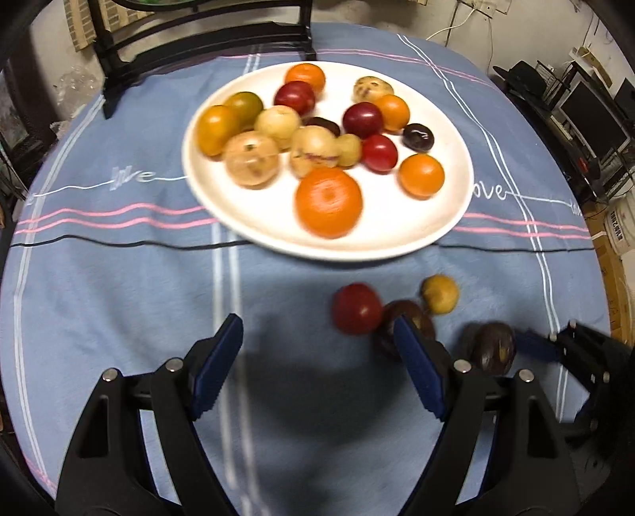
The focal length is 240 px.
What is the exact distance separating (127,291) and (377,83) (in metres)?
0.31

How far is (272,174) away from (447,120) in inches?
7.63

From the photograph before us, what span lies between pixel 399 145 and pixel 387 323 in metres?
0.17

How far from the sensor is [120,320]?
0.435 feet

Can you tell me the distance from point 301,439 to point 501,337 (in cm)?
14.6

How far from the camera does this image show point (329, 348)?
0.15 metres

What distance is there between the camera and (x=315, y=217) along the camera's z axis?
0.14 meters

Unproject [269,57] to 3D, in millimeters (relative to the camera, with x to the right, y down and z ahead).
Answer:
(-78, -317, 300)

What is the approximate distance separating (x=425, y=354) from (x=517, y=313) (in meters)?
0.16

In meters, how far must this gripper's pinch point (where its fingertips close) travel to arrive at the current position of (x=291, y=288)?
0.04

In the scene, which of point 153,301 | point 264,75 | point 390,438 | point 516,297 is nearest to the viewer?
point 390,438

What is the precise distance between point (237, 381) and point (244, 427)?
3.2 cm

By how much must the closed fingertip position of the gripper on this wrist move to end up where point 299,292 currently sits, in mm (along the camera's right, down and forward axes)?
(-11, -7, 29)

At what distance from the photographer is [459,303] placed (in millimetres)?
162

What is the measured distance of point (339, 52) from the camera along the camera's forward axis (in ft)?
1.00

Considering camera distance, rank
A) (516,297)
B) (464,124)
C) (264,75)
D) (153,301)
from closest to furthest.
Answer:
(153,301)
(516,297)
(264,75)
(464,124)

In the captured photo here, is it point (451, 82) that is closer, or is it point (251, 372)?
point (251, 372)

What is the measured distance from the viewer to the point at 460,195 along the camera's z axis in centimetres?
16.7

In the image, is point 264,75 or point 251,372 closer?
point 251,372

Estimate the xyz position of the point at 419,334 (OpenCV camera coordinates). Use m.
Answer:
(0.043, 0.035, 0.093)

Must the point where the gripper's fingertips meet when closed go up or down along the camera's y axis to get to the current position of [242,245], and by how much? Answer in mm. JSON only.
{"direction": "up", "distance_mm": 39}

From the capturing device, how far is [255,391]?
0.13 metres

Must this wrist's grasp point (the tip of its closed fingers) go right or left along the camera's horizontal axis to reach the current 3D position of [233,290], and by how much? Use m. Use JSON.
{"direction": "left", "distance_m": 0.056}

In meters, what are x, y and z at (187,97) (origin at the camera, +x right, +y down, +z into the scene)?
(-0.168, -0.200, 0.236)

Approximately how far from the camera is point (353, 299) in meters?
0.14

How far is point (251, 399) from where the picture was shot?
129mm

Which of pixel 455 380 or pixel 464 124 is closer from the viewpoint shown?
pixel 455 380
